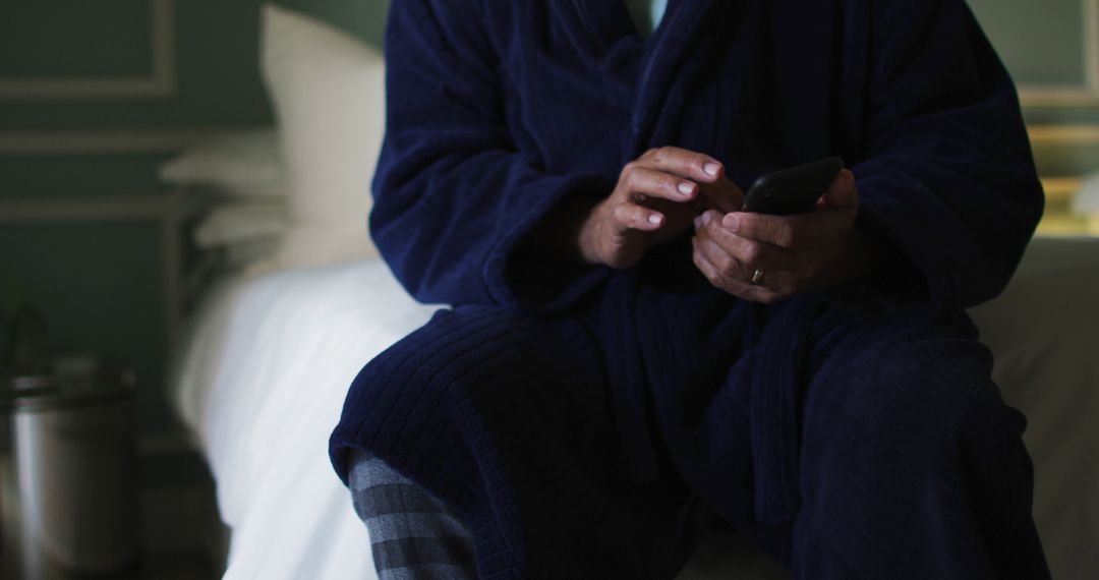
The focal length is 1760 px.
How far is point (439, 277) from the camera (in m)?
1.852
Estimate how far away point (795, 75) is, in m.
1.827
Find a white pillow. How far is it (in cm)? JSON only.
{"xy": [232, 165], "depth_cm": 287.3}
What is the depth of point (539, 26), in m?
1.911
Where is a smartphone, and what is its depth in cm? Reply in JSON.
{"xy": [793, 188], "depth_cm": 158.0}
